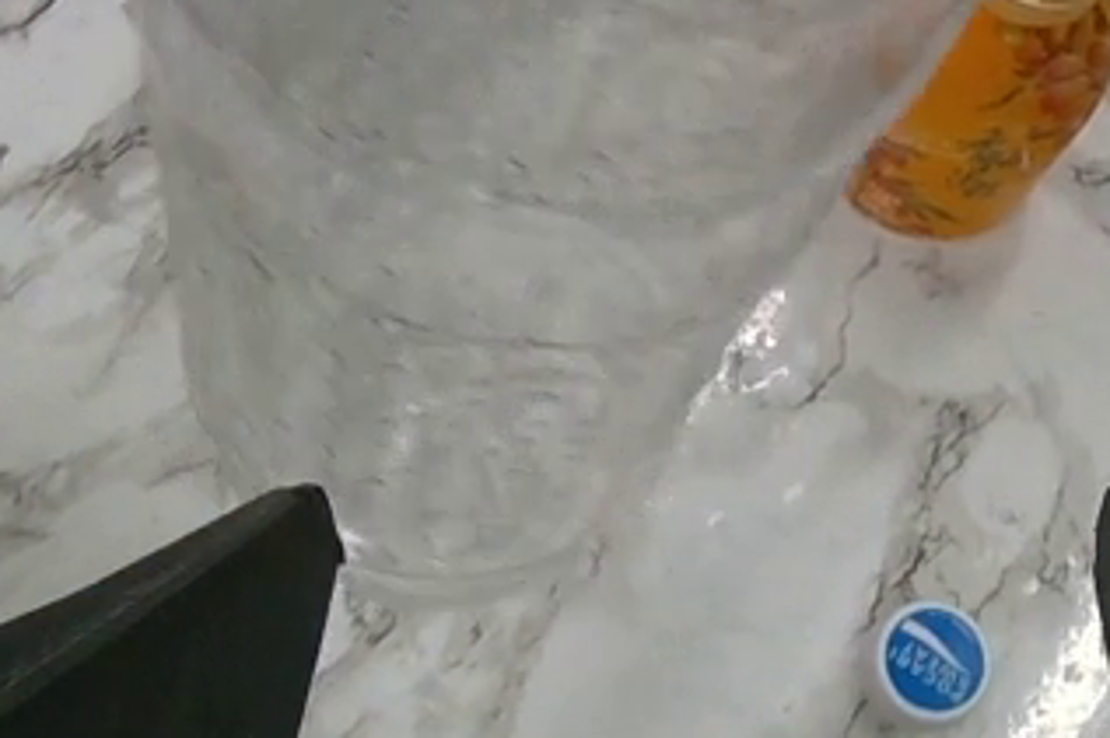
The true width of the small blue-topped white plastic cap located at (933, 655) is 28 millimeters.
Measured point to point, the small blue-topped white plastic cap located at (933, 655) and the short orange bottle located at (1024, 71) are 139 millimeters apart.
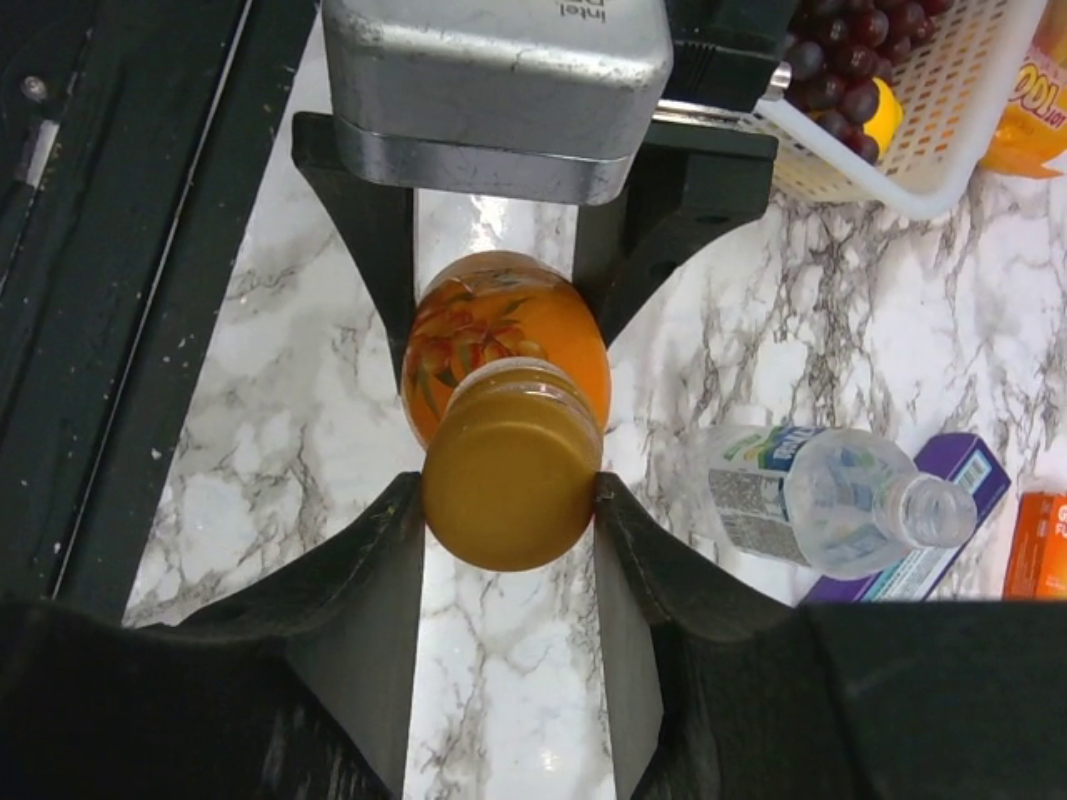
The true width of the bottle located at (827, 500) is 68 millimeters.
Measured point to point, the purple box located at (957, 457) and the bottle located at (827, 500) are 248 millimeters apart.
